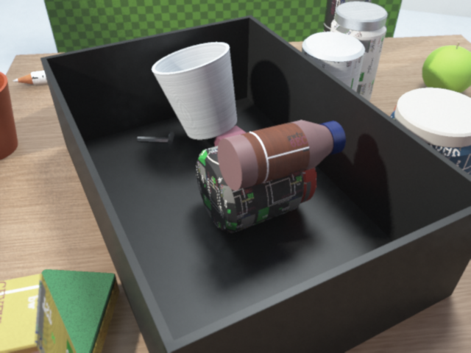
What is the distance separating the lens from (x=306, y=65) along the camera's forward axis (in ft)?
1.653

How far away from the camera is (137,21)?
3.391 ft

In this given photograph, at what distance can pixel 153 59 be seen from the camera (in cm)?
55.9

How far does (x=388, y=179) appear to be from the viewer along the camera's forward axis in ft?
1.435

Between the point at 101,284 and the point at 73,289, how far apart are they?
22mm

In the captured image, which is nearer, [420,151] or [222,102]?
[420,151]

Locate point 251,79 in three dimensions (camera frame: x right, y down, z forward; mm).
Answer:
(22, -133, 633)

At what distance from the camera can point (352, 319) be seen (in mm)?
340

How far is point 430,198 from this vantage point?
0.396 m

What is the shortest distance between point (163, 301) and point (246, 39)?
14.09 inches

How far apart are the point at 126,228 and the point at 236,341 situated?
23.0cm

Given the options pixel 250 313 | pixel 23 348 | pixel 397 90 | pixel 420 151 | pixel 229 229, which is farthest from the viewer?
pixel 397 90

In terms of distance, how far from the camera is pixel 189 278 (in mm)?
425

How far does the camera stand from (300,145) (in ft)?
1.278

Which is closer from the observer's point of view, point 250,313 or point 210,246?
point 250,313

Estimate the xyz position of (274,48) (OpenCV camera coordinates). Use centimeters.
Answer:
(4.7, -15.3, 55.2)

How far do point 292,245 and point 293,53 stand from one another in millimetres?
217
